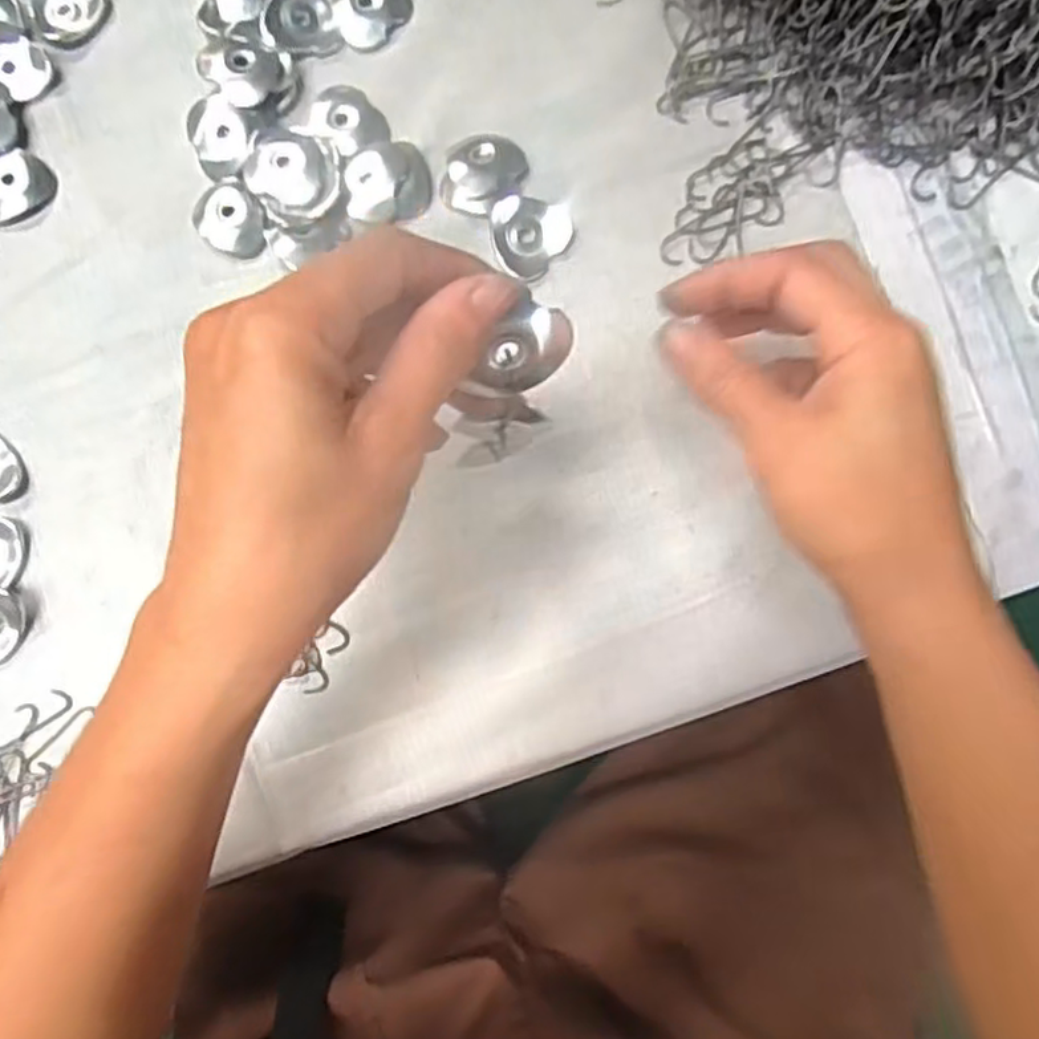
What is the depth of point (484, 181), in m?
0.382
